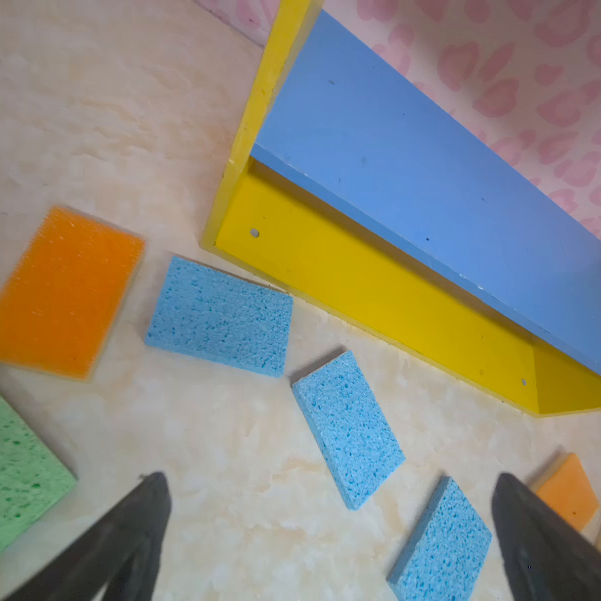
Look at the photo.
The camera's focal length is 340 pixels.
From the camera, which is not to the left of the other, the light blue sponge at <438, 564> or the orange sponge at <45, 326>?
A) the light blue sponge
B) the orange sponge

A

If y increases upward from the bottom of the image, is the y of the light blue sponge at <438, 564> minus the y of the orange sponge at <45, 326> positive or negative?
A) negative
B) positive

A

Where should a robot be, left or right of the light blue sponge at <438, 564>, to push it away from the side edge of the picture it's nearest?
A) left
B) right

B

